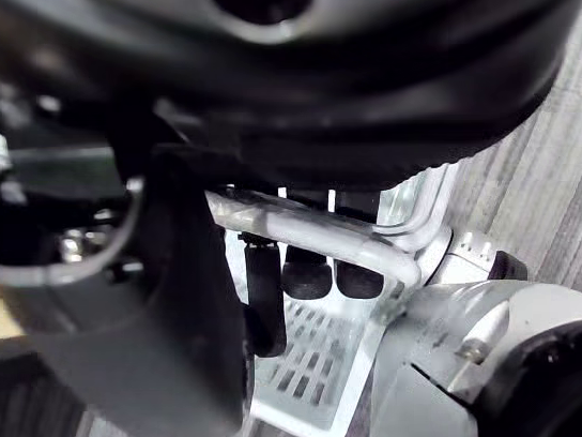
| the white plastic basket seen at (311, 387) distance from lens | 28.9 cm |
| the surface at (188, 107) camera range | 4.9 cm |
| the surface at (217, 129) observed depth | 5.2 cm |
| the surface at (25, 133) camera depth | 4.7 cm |
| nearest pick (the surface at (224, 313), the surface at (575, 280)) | the surface at (224, 313) |
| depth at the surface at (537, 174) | 55.7 cm |
